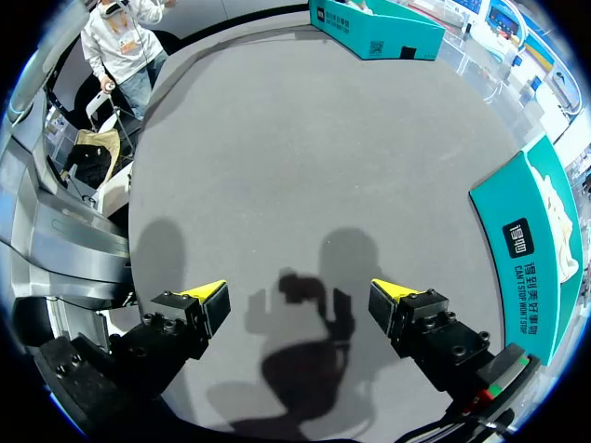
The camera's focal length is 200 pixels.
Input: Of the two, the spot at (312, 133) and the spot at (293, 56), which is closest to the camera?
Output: spot at (312, 133)
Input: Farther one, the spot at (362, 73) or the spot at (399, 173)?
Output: spot at (362, 73)
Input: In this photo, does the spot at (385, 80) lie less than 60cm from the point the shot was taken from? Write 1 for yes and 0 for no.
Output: 1
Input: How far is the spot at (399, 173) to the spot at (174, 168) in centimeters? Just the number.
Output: 39.1
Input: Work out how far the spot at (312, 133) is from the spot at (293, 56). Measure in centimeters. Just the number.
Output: 29.6
